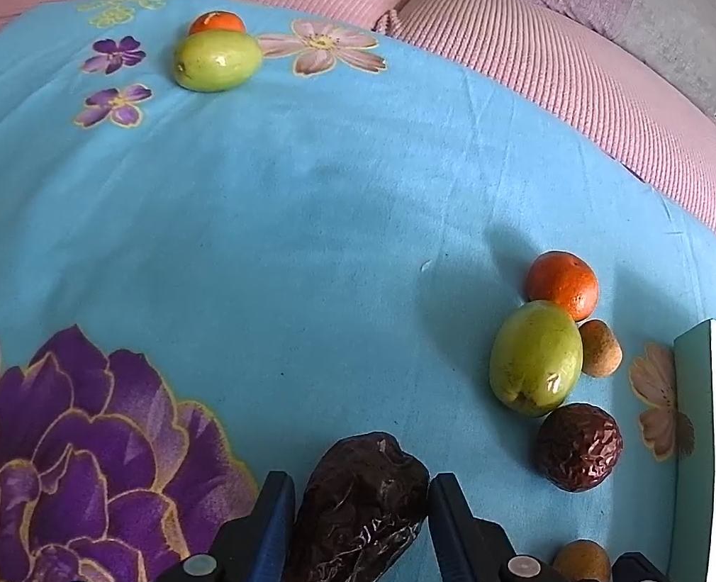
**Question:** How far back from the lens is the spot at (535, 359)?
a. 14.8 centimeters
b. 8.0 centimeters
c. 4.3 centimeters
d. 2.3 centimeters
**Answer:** a

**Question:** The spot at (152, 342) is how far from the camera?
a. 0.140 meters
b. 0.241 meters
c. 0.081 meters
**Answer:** a

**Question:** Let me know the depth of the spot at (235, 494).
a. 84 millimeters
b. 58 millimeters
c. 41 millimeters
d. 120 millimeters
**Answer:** d

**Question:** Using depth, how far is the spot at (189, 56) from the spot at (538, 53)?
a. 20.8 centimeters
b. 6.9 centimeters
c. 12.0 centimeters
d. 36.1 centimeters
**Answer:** d

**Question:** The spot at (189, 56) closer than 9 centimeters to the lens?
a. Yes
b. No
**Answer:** b

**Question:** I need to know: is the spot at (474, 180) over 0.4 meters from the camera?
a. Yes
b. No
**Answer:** b

